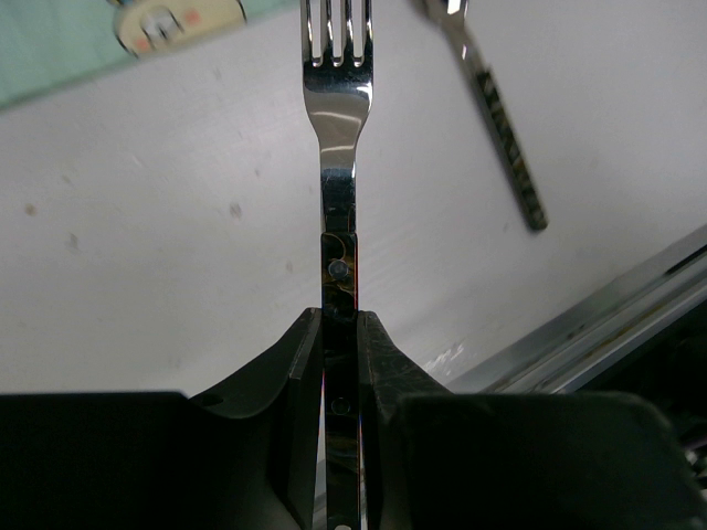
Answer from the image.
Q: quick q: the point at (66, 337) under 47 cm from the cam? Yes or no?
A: yes
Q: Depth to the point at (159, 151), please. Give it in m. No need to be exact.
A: About 0.24 m from the camera.
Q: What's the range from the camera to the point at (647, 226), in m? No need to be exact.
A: The depth is 0.31 m.
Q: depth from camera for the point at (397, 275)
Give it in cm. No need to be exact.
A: About 27 cm.
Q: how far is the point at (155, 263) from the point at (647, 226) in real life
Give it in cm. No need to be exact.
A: My estimate is 33 cm.
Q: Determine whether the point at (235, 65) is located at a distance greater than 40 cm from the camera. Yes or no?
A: no
